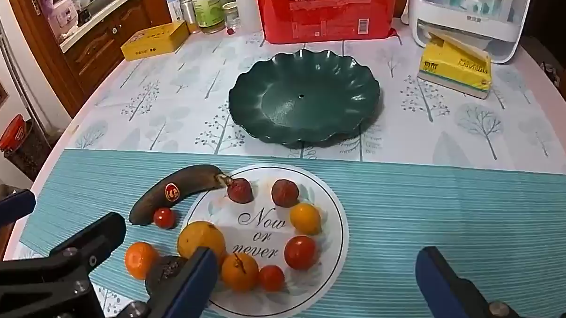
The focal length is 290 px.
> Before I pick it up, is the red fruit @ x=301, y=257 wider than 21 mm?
Yes
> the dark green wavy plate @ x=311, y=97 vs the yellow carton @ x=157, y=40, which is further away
The yellow carton
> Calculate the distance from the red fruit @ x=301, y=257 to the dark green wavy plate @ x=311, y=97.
270 mm
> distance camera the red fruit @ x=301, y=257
279 mm
